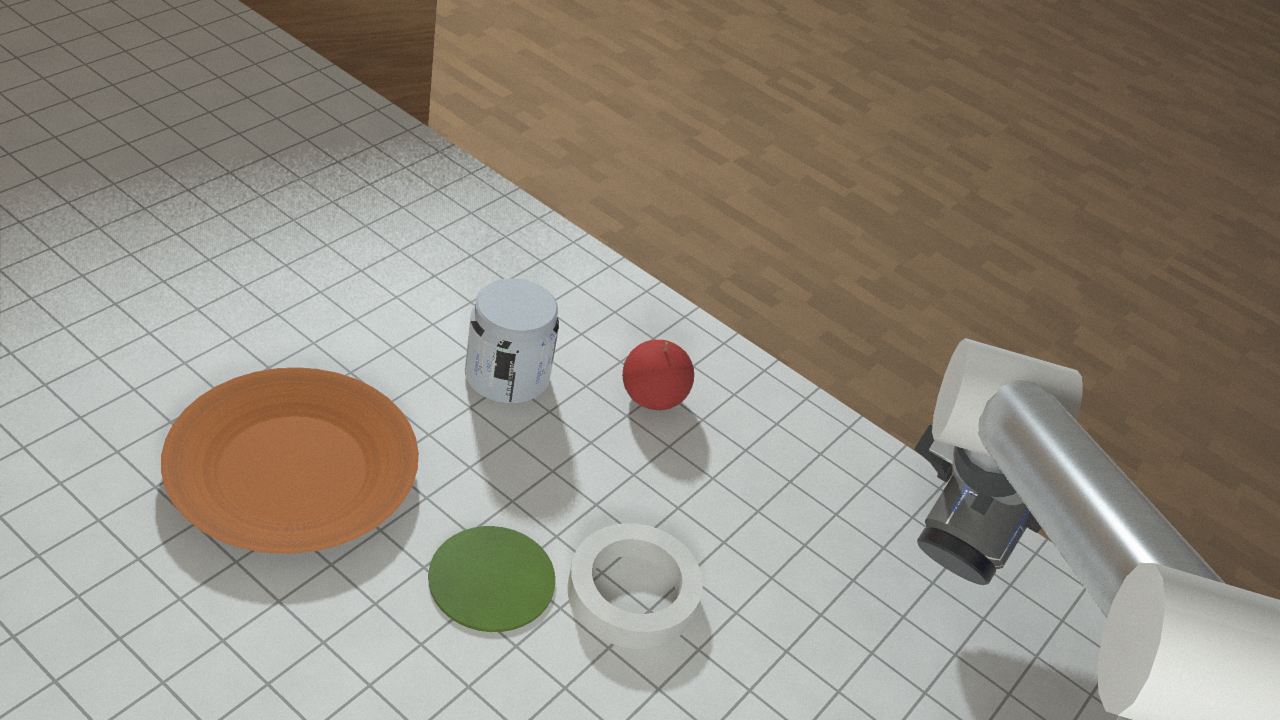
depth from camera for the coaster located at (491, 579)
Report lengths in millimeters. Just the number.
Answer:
1050
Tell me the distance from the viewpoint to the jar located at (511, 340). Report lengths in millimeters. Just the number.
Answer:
1147
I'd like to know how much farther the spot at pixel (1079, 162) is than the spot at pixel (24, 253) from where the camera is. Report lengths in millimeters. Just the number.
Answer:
1887
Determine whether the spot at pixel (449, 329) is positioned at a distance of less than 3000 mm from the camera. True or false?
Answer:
True.
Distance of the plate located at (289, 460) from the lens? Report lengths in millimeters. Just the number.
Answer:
1104
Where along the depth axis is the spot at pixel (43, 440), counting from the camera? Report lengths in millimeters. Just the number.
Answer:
1080
